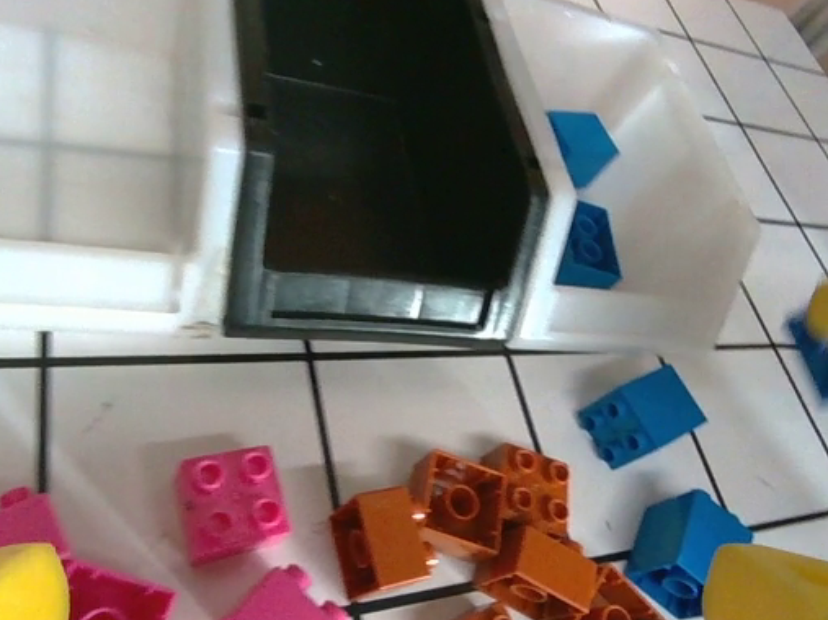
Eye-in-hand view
Prompt: Is the pink legos's pixel x-coordinate greater than half the image width?
Response: no

Prompt: Suppose a robot drags the pink legos a little to the left. Relative to the image, is that away from the centre or toward the centre?
Response: away from the centre

